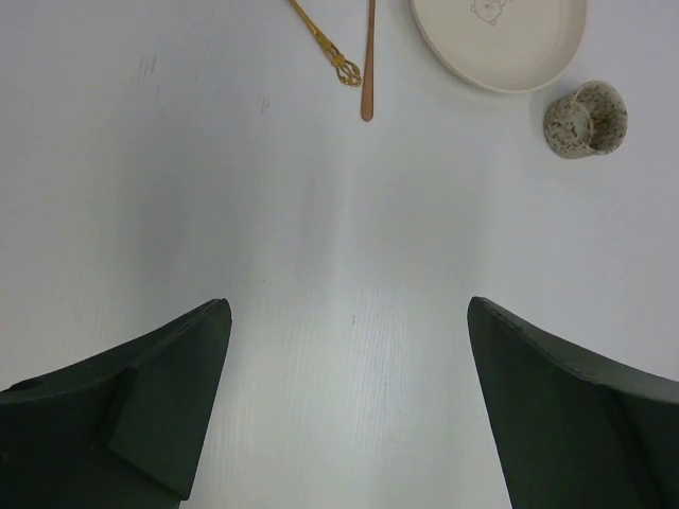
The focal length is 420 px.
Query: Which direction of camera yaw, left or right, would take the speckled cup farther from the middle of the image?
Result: Left
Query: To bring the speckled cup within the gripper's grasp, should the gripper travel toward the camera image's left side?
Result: No
